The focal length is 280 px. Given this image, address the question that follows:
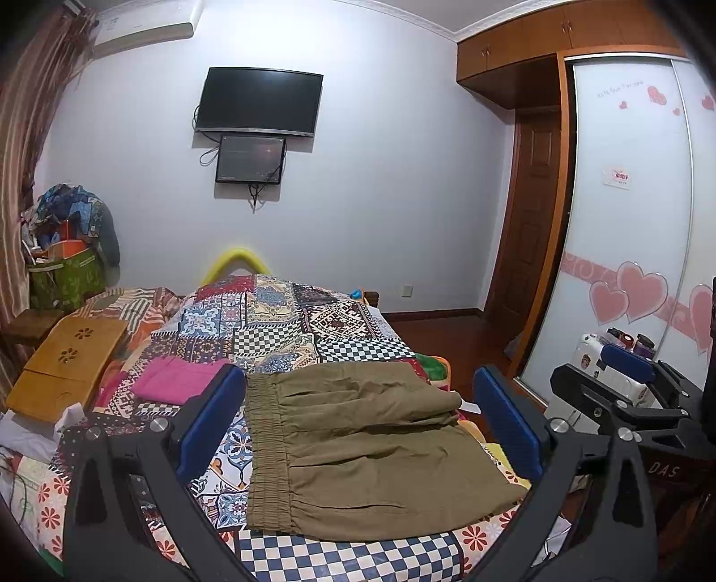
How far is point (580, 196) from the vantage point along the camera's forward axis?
3.163 ft

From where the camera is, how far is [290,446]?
34.7cm

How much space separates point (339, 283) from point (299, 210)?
58.0cm

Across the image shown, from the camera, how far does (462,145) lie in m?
1.872

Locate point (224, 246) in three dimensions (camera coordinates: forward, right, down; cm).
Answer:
(154.7, -83.1, -26.1)

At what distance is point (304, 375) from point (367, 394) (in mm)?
129

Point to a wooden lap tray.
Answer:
[67, 366]

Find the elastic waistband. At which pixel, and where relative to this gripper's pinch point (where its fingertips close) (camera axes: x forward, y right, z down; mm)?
(268, 452), offset (191, -127, 194)

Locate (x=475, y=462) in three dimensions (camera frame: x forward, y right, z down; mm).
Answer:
(356, 189, 283)

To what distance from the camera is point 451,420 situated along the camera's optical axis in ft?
1.526

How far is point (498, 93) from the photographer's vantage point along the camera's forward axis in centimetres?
160.9

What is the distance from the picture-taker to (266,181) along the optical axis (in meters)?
1.439

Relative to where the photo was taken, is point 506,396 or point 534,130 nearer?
point 506,396

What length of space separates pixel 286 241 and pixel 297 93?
37.27 inches

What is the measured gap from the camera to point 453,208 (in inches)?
80.44

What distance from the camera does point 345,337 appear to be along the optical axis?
28.66 inches

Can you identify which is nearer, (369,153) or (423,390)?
(423,390)

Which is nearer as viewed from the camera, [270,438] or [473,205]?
[270,438]

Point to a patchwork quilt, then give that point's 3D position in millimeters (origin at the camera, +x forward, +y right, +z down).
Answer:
(278, 313), at (823, -251, 75)

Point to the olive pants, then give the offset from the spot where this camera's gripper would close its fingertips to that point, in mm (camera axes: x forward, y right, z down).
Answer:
(358, 452), offset (206, -1, 194)

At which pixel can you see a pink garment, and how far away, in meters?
[178,381], 0.474 meters

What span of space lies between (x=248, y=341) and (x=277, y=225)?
107.6cm
